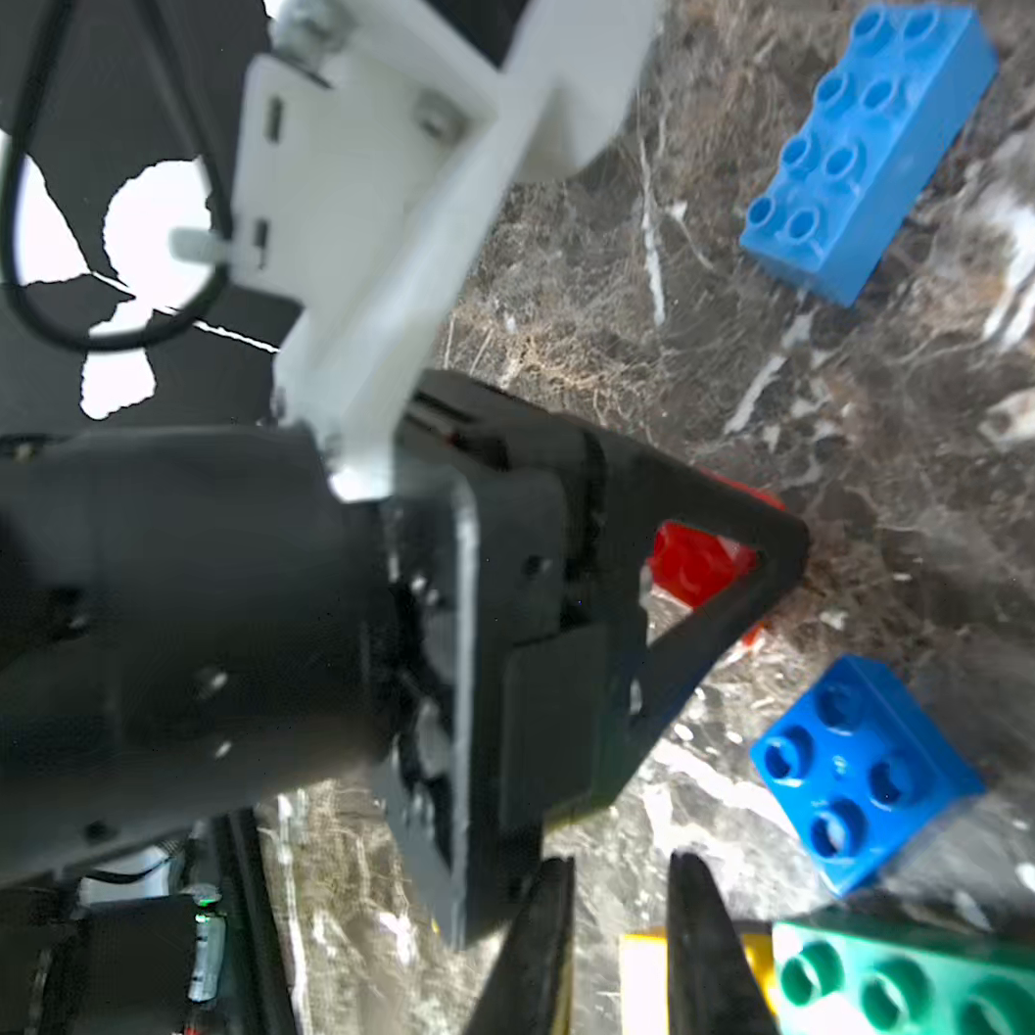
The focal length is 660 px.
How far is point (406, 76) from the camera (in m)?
0.10
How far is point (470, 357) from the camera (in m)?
0.33
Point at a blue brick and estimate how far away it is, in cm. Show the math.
Location: (893, 106)
Endpoints: (814, 108), (930, 177)
Span in pixels = √((930 − 814)² + (177 − 108)²) = 135 px
Real span ≈ 3.5 cm
Distance = focal length × real span ÷ span in pixels = 660 × 3.5 ÷ 135 = 17.1 cm
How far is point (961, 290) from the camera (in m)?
0.16
